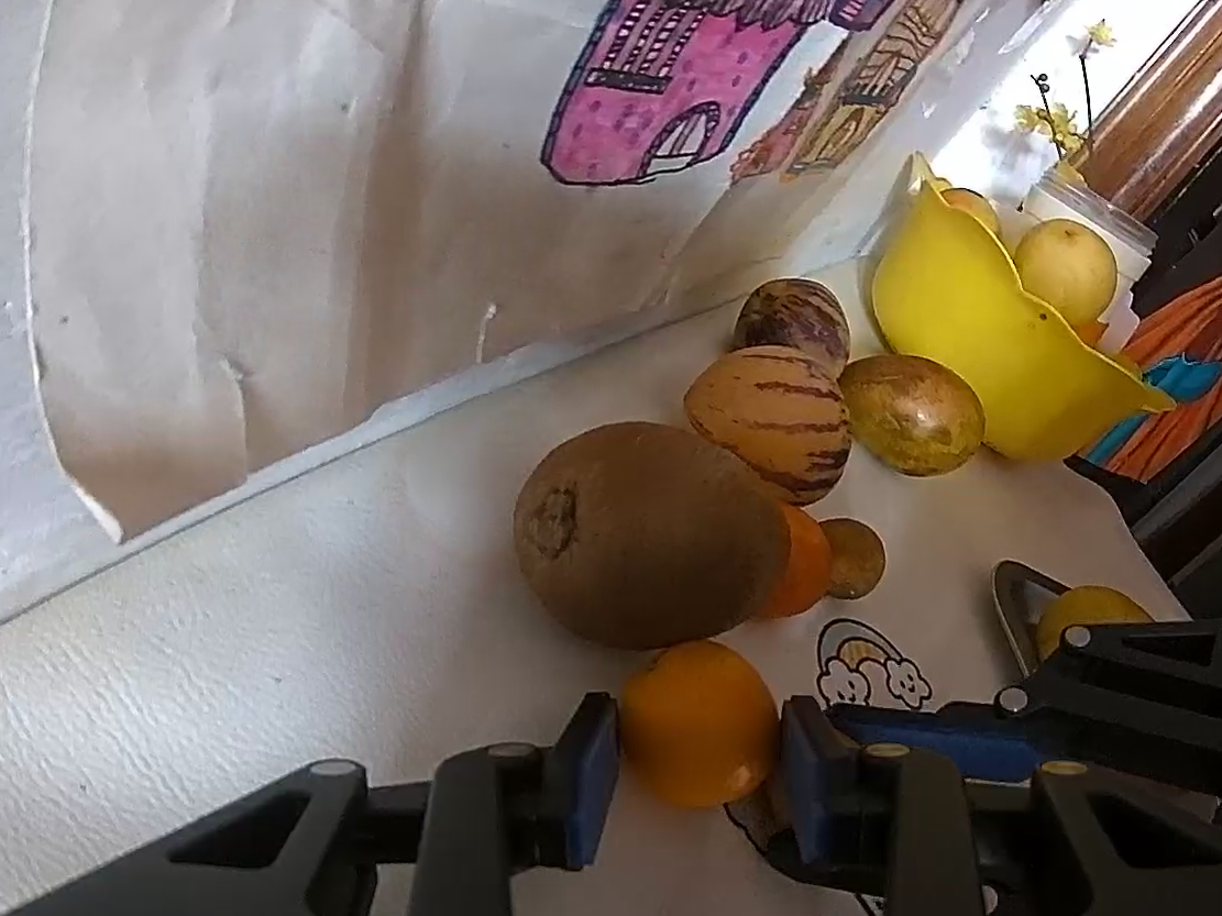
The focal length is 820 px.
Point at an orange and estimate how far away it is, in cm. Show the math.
Location: (698, 721)
Endpoints: (673, 648), (727, 804)
Size in the image = sqrt((727 - 673)**2 + (804 - 648)**2) = 165 px
Actual size ~ 3.2 cm
Depth = focal length * actual size / size in the image = 820 * 3.2 / 165 = 15.9 cm
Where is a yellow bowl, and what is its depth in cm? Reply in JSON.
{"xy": [954, 331], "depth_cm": 42.1}
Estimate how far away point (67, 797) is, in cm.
9.2
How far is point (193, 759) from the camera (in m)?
0.112
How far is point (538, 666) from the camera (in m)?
0.174
